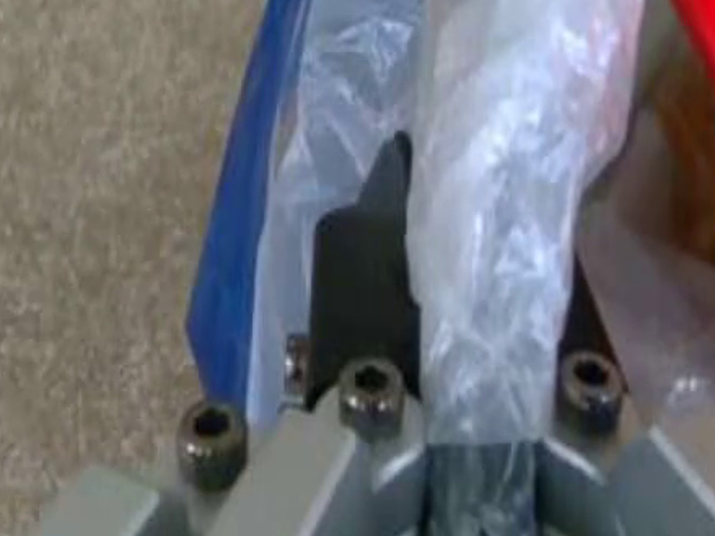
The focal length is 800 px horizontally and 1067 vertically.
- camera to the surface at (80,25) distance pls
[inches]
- 14.5 in.
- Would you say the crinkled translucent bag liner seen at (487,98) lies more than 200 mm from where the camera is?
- No.
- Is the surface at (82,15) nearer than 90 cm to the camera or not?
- Yes.
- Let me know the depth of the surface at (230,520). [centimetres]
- 8.2 cm.
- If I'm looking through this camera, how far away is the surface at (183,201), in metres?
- 0.360 m.
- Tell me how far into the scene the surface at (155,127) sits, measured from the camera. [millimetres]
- 365 mm.
